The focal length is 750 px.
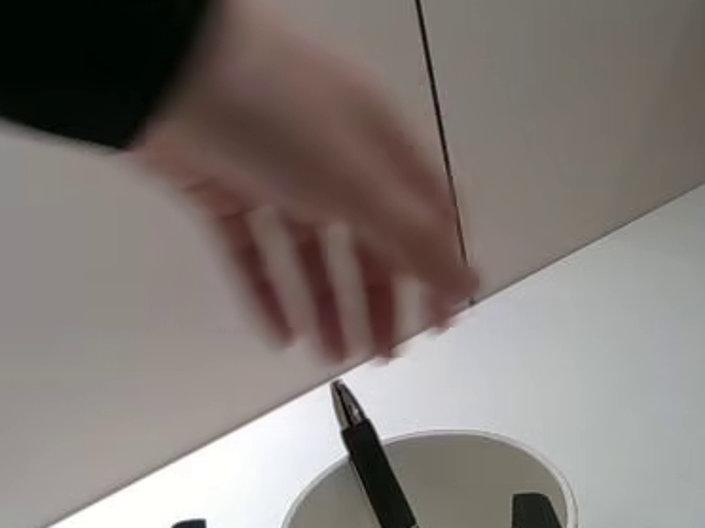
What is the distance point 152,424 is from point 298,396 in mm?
106

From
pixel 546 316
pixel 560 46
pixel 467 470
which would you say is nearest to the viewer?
pixel 467 470

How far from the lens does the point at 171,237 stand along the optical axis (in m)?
0.447

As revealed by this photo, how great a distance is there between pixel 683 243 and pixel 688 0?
22.2 cm

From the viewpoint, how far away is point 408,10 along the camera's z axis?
511mm

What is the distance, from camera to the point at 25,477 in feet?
1.388

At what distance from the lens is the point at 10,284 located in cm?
40.0

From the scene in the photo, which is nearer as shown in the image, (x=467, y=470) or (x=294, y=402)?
(x=467, y=470)

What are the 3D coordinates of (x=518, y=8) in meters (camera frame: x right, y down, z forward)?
(0.123, -0.190, 0.564)

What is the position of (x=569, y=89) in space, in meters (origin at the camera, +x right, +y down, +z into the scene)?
(0.174, -0.140, 0.609)

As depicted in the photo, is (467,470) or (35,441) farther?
(35,441)

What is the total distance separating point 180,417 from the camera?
1.549 ft

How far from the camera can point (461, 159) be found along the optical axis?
0.561 m

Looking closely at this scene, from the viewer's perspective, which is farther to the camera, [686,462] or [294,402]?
[294,402]

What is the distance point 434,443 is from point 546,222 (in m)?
0.407

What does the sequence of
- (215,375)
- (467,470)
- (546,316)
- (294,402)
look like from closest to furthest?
1. (467,470)
2. (215,375)
3. (294,402)
4. (546,316)

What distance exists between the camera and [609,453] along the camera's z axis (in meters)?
0.400

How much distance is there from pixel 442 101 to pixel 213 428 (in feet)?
0.916

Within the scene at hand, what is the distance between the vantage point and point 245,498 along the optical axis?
1.403 feet

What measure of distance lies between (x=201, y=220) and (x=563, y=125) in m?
0.319

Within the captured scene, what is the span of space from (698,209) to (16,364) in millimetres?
582

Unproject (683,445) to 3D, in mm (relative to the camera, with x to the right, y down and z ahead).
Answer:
(174, 96, 394)

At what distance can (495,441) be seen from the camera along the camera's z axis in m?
0.244
